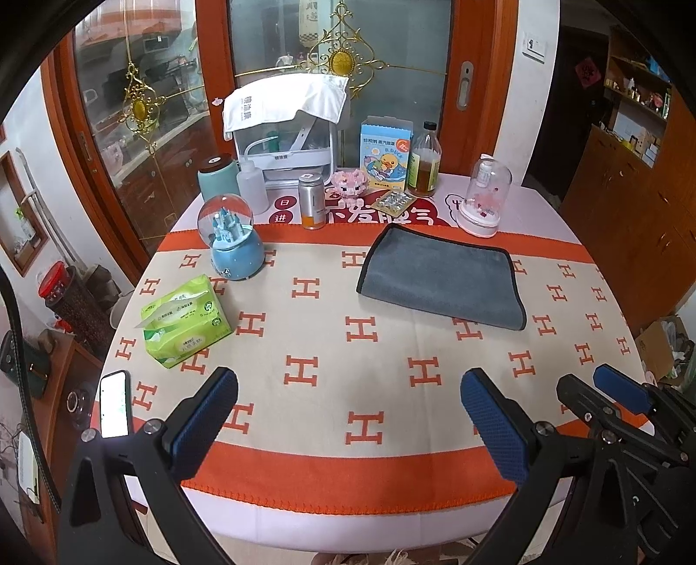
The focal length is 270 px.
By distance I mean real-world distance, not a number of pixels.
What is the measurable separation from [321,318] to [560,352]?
432mm

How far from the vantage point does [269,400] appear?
1.084ft

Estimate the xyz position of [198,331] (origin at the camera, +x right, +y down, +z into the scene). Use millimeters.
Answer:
(-210, 53, 339)

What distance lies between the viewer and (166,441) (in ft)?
0.198

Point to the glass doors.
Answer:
(339, 65)

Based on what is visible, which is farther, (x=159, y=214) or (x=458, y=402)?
(x=159, y=214)

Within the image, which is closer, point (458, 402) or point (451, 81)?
point (458, 402)

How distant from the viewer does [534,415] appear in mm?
298

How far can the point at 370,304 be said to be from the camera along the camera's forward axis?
0.430 m

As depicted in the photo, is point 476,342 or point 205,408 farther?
point 476,342

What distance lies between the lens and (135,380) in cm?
32.8

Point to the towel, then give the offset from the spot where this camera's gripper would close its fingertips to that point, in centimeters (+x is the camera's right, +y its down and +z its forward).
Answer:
(440,278), offset (16.4, -6.2, 31.6)

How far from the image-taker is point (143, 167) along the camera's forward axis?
731 millimetres

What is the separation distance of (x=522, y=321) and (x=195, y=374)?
0.526 m

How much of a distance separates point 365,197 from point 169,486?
0.665 metres

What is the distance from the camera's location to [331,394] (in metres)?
0.337

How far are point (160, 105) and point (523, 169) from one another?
4.114 ft

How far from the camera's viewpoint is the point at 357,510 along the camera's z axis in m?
0.241

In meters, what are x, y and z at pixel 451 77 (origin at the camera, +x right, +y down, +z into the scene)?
(0.296, -0.610, 0.523)
